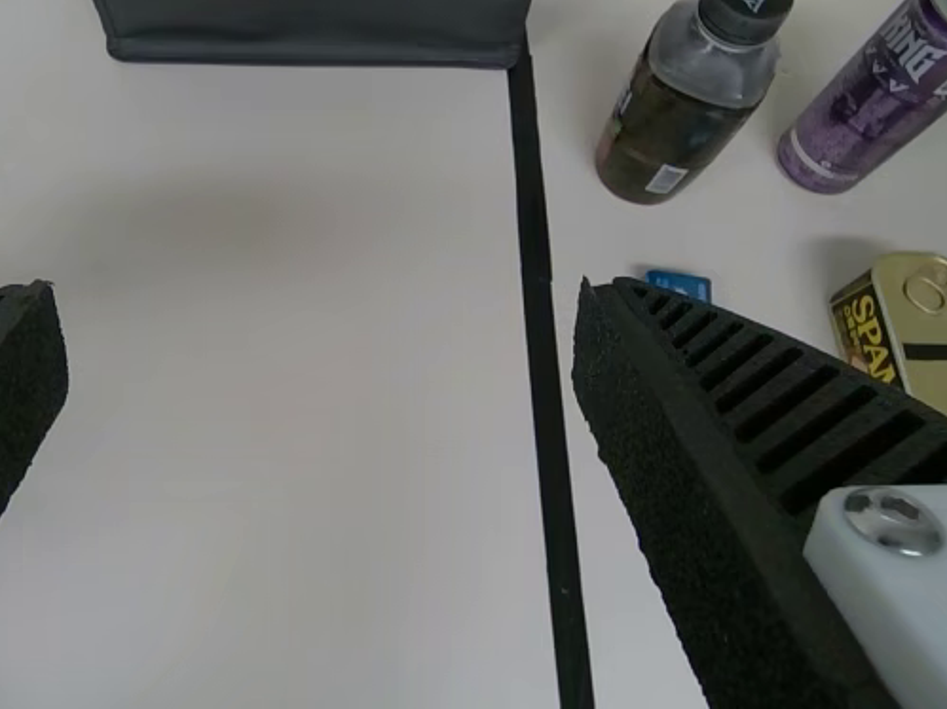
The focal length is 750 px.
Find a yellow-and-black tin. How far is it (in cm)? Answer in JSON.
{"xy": [909, 328], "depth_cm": 41.8}
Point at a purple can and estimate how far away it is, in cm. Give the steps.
Pixel: (885, 95)
Opposite edges: (860, 47), (939, 118)
Apparent span = sqrt((939 - 860)^2 + (118 - 47)^2) = 106 px
Real span ≈ 5.8 cm
Distance = focal length * real span / apparent span = 750 * 5.8 / 106 = 41.0 cm
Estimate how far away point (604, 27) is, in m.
0.564
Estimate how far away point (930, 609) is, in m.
0.054
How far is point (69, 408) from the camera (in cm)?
43.4
